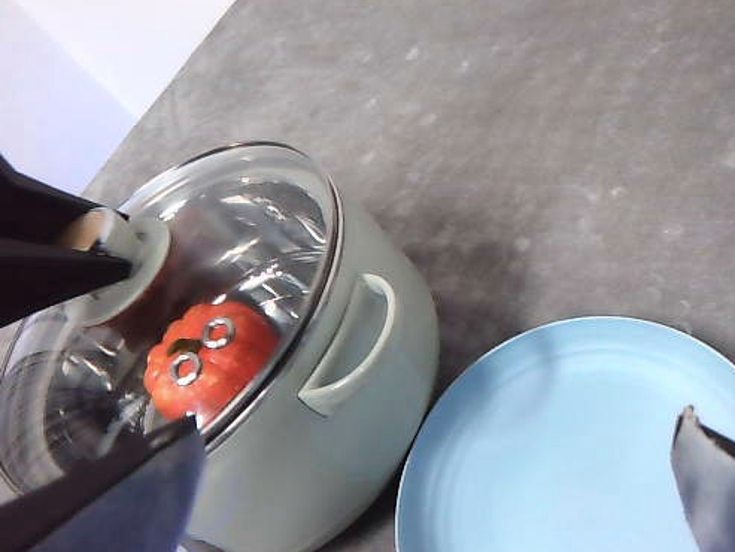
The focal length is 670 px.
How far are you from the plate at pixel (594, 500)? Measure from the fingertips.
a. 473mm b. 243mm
b. 243mm
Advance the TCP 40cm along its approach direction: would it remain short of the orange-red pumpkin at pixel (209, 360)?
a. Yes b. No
b. No
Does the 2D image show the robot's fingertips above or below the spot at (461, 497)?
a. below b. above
b. above
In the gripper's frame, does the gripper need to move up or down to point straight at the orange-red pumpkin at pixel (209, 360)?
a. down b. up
a. down
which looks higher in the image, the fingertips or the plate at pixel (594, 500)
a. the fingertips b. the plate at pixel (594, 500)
a. the fingertips
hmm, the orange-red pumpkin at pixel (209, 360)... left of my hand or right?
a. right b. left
b. left
